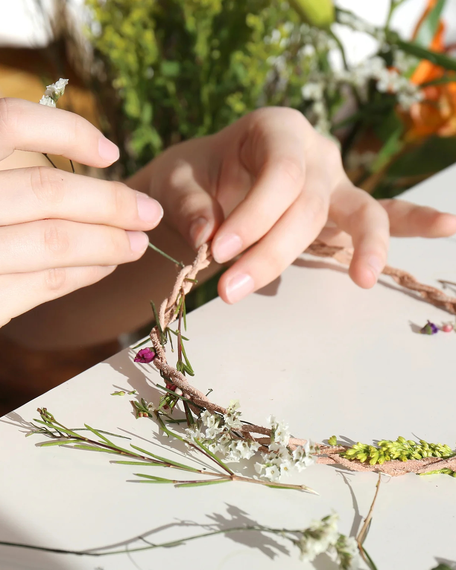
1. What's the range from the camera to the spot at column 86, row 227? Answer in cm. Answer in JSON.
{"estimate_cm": 31.8}
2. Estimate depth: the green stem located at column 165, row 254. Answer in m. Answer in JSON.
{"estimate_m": 0.315}
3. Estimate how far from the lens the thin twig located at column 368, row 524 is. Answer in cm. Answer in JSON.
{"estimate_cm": 25.3}
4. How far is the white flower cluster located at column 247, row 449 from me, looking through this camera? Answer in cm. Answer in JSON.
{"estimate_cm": 26.8}
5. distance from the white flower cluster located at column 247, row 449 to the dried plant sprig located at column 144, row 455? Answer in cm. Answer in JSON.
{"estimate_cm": 3.7}
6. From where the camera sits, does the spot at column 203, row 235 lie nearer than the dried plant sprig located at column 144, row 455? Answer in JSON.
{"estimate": false}
